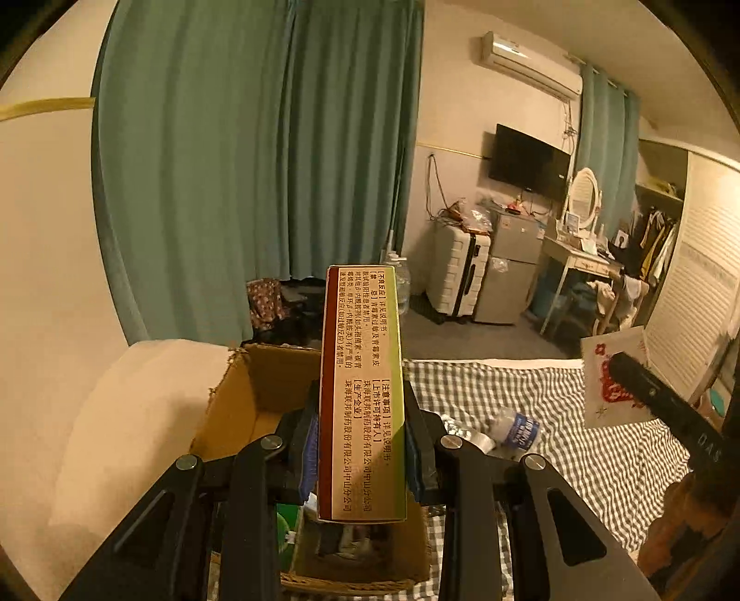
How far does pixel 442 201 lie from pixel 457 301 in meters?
0.697

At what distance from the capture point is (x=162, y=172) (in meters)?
0.593

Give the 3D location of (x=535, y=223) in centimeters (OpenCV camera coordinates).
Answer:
(113.0, -59.6, 149.3)

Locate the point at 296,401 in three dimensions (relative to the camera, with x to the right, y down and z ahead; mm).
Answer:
(-90, 122, 398)

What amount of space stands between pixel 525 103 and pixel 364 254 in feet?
5.664

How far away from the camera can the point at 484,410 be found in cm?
46.4

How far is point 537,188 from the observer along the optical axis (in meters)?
1.629

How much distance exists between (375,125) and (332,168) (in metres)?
0.415

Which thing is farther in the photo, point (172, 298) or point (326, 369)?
point (172, 298)

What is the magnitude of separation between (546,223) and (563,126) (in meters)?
0.850

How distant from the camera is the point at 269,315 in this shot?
5.129ft

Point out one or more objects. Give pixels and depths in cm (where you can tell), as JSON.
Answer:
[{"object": "brown corrugated cardboard carton", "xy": [259, 393], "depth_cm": 39.4}, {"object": "bottle", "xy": [516, 427], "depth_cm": 37.5}, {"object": "bed", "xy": [601, 462]}, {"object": "printed paperboard medicine box", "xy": [362, 393], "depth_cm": 9.7}]

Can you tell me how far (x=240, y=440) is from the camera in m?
0.340

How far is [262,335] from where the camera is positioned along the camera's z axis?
57.47 inches

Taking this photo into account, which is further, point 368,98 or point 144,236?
point 368,98

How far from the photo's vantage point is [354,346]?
106mm

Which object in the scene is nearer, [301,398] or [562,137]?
[301,398]

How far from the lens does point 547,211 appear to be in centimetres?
174.5
